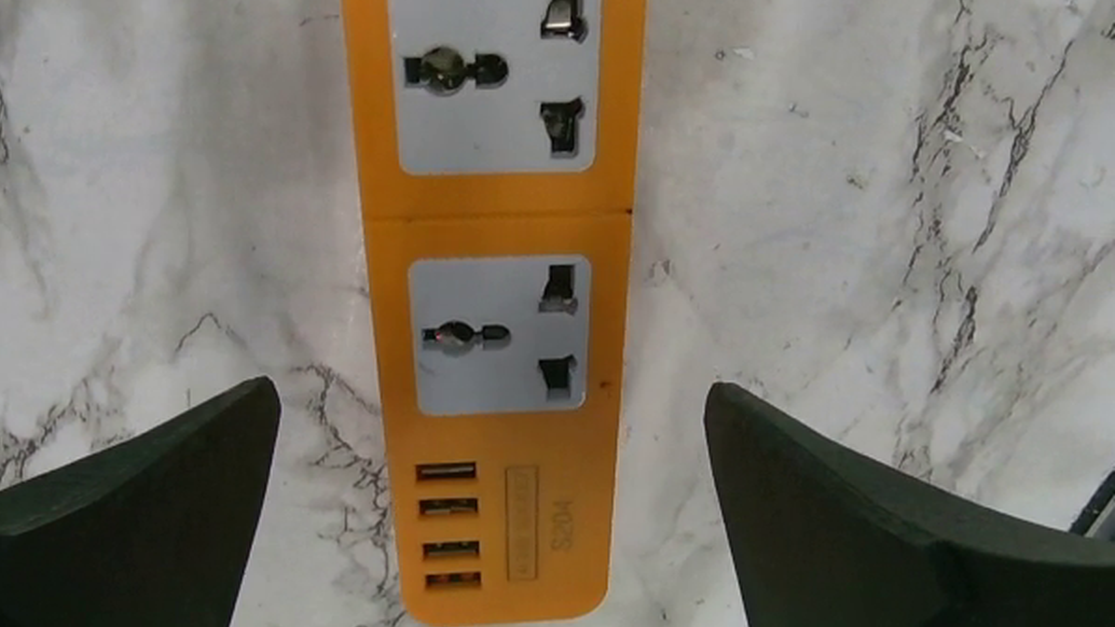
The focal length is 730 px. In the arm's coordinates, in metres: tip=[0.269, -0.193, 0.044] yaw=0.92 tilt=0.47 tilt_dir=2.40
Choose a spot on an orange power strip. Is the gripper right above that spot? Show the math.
Orange power strip: pixel (504, 489)
Going straight down, the gripper lands at: (491, 400)
Offset right in the image ≈ 0.002 m
Offset up in the image ≈ -0.021 m
Image right, in the arm's axes = (cos(yaw), sin(yaw)) = (cos(0.92), sin(0.92)) = (0.606, 0.796)
Image up, in the arm's axes = (-sin(yaw), cos(yaw)) = (-0.796, 0.606)
Move = offset right × image right + offset up × image up = 0.002 × (0.606, 0.796) + (-0.021) × (-0.796, 0.606) = (0.018, -0.011) m
Goal = tip + move = (0.269, -0.193) + (0.018, -0.011) = (0.287, -0.204) m
Length of the move = √(0.018² + (-0.011)²) = 0.021 m
Lined up (within 0.02 m)? 0.021 ≥ 0.02, so no
